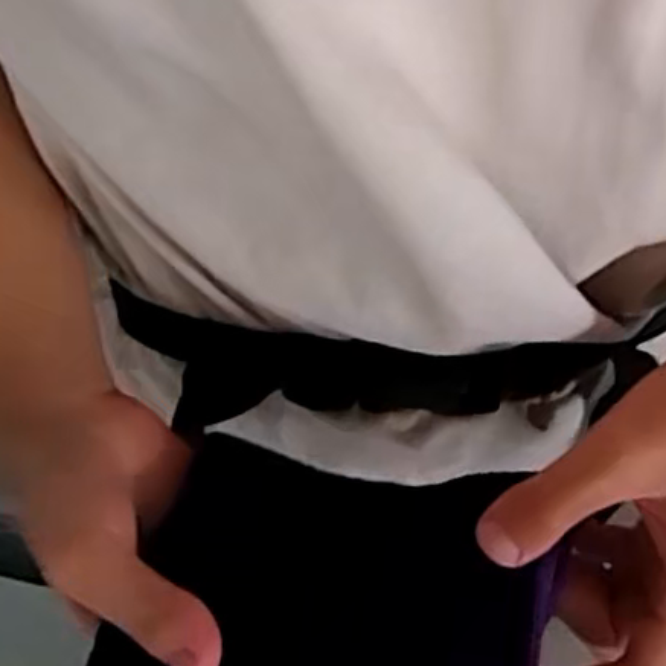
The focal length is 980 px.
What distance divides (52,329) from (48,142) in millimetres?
70

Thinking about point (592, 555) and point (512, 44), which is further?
point (592, 555)

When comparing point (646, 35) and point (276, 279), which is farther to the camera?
point (276, 279)

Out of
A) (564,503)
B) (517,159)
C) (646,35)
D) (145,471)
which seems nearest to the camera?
(646,35)

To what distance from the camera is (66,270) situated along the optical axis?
1.282ft

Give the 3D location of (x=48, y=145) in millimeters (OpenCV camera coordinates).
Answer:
(-106, -70, 383)

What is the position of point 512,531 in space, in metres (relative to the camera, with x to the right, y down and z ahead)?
(0.059, 0.065, 0.319)

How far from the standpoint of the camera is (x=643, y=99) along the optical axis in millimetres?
263

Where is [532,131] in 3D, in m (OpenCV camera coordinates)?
(0.056, -0.056, 0.276)

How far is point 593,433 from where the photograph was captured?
0.31m

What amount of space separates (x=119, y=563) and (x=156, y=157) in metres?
0.13

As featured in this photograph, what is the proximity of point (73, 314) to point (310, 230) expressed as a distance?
127 millimetres

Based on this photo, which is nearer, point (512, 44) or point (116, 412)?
point (512, 44)

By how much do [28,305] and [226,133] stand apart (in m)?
0.13

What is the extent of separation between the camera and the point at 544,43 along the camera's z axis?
0.823 feet

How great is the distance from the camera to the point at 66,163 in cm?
37.9

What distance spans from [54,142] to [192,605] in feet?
0.59

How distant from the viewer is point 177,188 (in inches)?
12.30

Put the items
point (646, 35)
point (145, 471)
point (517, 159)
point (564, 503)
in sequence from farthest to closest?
point (145, 471) → point (564, 503) → point (517, 159) → point (646, 35)

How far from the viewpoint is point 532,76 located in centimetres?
26.0

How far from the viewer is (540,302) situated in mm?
304

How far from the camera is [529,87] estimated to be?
26.3cm
